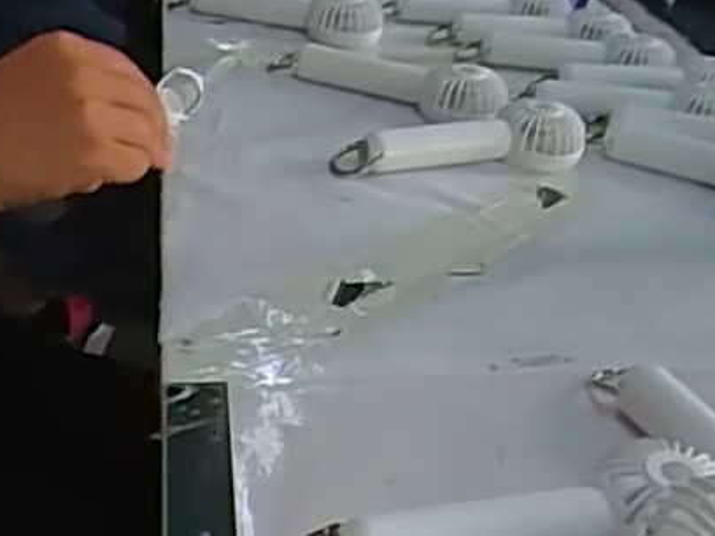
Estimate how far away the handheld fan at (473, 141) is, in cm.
65.0
